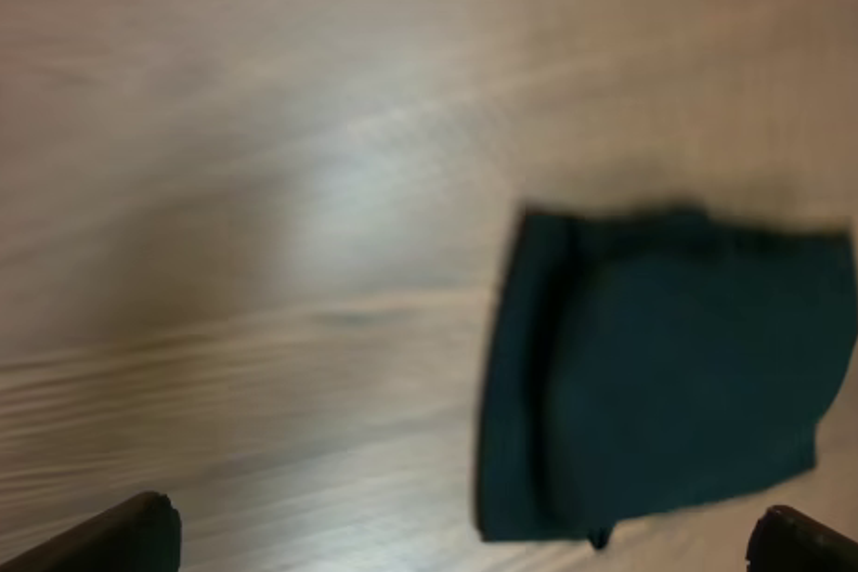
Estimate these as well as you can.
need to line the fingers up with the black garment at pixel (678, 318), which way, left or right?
Right
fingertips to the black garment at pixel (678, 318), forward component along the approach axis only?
About 225 millimeters
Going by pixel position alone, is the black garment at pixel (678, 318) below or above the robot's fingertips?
Above
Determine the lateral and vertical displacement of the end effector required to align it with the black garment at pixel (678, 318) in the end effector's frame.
Right 116 millimeters and down 76 millimeters
